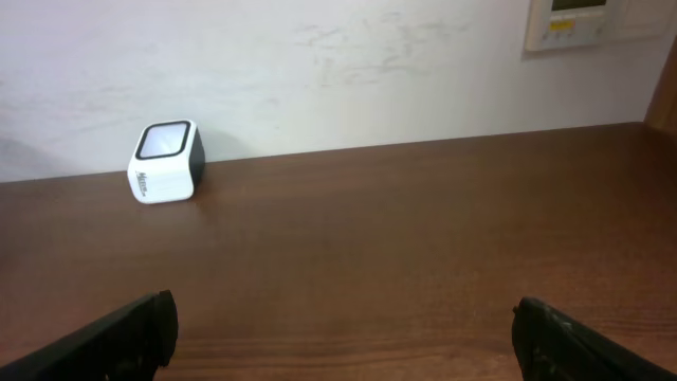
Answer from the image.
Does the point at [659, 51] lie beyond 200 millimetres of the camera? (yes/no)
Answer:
Yes.
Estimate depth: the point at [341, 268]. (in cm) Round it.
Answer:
36 centimetres or so.
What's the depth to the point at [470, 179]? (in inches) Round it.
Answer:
It's roughly 19 inches from the lens.
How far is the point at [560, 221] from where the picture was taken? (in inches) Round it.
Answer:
Around 15 inches.
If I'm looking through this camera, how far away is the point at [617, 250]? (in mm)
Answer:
342 millimetres, roughly.
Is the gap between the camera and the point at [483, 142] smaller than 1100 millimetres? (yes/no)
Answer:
Yes.
